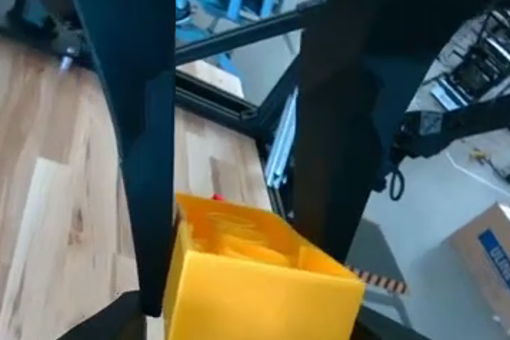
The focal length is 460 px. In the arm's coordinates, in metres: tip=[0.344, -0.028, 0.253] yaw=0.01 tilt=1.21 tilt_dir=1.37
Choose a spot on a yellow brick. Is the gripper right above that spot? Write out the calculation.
Yellow brick: pixel (257, 296)
Going straight down, the gripper lands at: (244, 316)
Offset right in the image ≈ -0.013 m (as if seen from straight overhead; perspective puts the point's pixel right of the landing spot)
Offset up in the image ≈ -0.015 m (as if seen from straight overhead; perspective puts the point's pixel above the landing spot)
Image right, in the arm's axes = (cos(yaw), sin(yaw)) = (cos(0.01), sin(0.01)) = (1.000, 0.010)
Image up, in the arm's axes = (-sin(yaw), cos(yaw)) = (-0.010, 1.000)
Move = offset right × image right + offset up × image up = -0.013 × (1.000, 0.010) + (-0.015) × (-0.010, 1.000) = (-0.013, -0.015) m
New position = tip + move = (0.344, -0.028) + (-0.013, -0.015) = (0.331, -0.043) m
Length of the move = √((-0.013)² + (-0.015)²) = 0.01985 m
Lined up (within 0.02 m)? 0.01985 < 0.02, so yes
